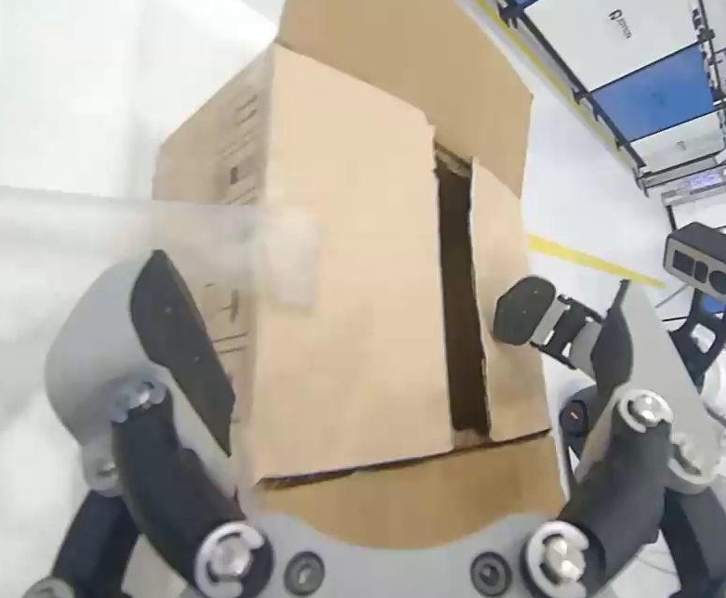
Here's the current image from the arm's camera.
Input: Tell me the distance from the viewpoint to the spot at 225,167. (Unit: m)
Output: 0.253
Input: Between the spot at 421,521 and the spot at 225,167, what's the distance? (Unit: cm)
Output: 23.5
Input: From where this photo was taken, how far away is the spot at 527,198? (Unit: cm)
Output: 246.8
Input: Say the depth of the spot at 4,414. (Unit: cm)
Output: 26.6
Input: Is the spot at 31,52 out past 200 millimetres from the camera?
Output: Yes.
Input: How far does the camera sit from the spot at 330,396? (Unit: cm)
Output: 22.4
